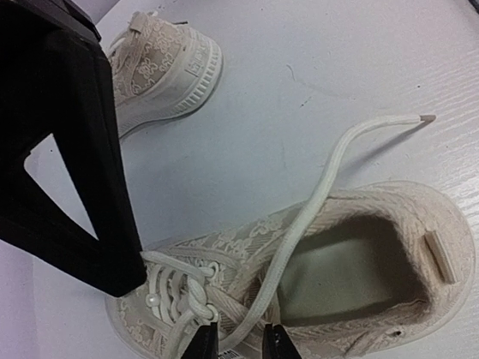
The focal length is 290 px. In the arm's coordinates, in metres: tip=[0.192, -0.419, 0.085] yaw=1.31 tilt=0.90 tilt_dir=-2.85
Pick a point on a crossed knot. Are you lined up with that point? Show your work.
Crossed knot: at (201, 299)
Spot straight below the gripper: (257, 330)
Error right in the image ≈ -0.025 m
Error up in the image ≈ 0.011 m
Image right, in the arm's axes = (cos(yaw), sin(yaw)) = (cos(1.31), sin(1.31)) = (0.258, 0.966)
Image up, in the arm's axes = (-sin(yaw), cos(yaw)) = (-0.966, 0.258)
Move = error right × image right + error up × image up = -0.025 × (0.258, 0.966) + 0.011 × (-0.966, 0.258) = (-0.017, -0.021) m
Goal = tip + move = (0.192, -0.419) + (-0.017, -0.021) = (0.175, -0.440) m
Length of the move = √((-0.017)² + (-0.021)²) = 0.027 m
Lined up (within 0.02 m)? 0.027 ≥ 0.02, so no
